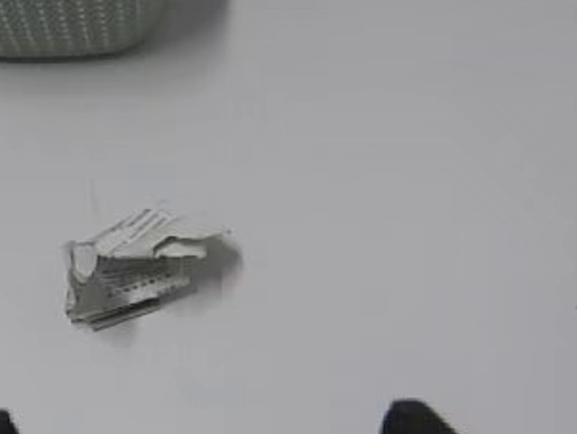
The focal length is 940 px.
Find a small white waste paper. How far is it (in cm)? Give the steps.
Pixel: (133, 267)
Endpoints: (67, 296), (218, 228)
Size in pixels = sqrt((218 - 67)**2 + (296 - 228)**2) = 166 px
Real size ~ 7.2 cm
Distance = focal length * real size / size in pixels = 940 * 7.2 / 166 = 40.8 cm
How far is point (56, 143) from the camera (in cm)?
47.8
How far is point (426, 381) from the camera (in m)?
0.381
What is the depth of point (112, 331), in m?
0.404
